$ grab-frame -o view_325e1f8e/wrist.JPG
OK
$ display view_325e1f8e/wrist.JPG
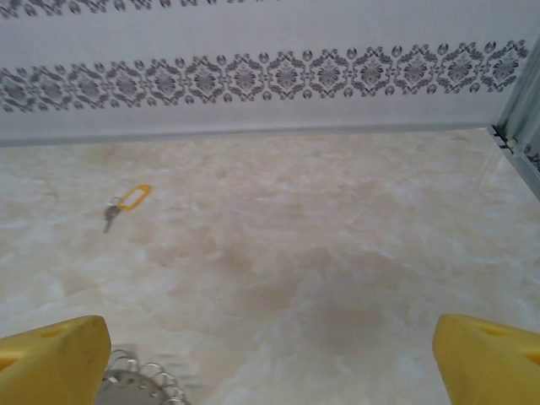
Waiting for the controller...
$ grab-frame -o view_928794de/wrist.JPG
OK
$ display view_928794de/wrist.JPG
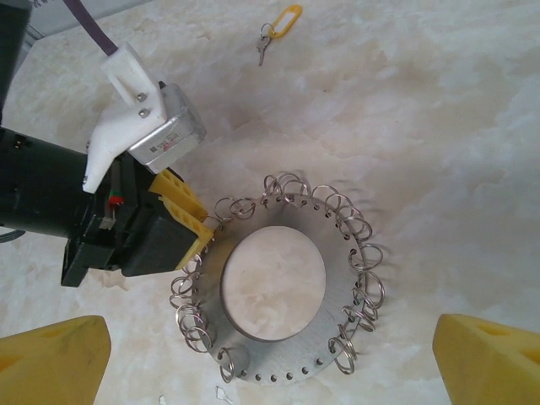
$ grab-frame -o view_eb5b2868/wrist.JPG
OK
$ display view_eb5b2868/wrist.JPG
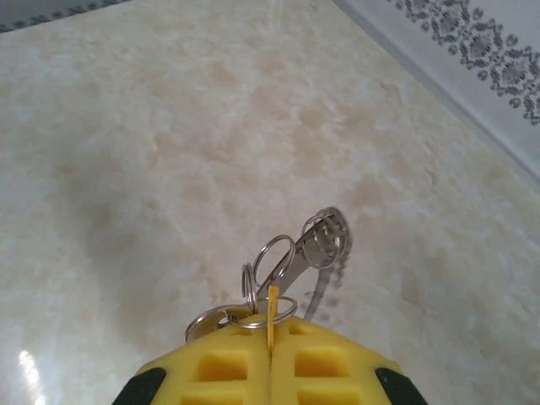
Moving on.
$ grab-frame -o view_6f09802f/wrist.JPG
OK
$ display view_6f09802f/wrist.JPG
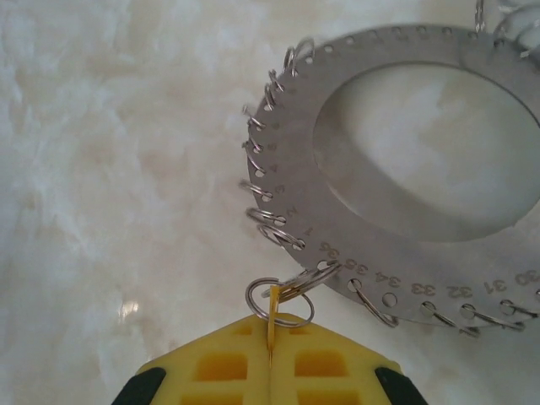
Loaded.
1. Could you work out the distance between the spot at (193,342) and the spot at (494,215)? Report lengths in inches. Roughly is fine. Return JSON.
{"estimate_in": 5}
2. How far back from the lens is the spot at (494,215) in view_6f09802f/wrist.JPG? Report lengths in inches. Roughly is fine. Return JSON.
{"estimate_in": 5}
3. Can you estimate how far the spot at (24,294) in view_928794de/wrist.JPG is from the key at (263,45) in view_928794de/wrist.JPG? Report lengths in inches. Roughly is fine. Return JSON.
{"estimate_in": 15}
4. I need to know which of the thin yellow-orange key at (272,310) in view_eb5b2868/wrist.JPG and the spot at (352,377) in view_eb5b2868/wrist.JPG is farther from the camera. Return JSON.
{"estimate": "thin yellow-orange key at (272,310) in view_eb5b2868/wrist.JPG"}
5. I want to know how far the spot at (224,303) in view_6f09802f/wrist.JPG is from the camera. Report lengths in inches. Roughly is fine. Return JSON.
{"estimate_in": 6}
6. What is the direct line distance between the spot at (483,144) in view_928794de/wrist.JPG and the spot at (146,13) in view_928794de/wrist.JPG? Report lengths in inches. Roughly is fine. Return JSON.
{"estimate_in": 21}
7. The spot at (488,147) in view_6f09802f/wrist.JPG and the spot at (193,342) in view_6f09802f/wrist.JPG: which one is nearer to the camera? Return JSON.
{"estimate": "spot at (193,342) in view_6f09802f/wrist.JPG"}
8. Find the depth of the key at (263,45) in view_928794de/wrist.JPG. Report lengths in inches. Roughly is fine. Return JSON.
{"estimate_in": 14}
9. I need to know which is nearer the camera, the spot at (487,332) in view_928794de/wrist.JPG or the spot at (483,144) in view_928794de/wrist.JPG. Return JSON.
{"estimate": "spot at (487,332) in view_928794de/wrist.JPG"}
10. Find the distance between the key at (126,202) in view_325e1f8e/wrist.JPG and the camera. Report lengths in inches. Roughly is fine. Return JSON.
{"estimate_in": 16}
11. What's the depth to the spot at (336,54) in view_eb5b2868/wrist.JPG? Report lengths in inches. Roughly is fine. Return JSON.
{"estimate_in": 21}
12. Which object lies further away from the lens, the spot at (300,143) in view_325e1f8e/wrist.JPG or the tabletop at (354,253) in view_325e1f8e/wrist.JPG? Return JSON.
{"estimate": "spot at (300,143) in view_325e1f8e/wrist.JPG"}
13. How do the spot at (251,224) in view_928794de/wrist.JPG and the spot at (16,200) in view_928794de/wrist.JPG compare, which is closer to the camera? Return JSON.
{"estimate": "spot at (16,200) in view_928794de/wrist.JPG"}
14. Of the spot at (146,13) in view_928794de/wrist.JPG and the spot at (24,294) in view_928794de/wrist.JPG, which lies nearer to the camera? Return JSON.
{"estimate": "spot at (24,294) in view_928794de/wrist.JPG"}
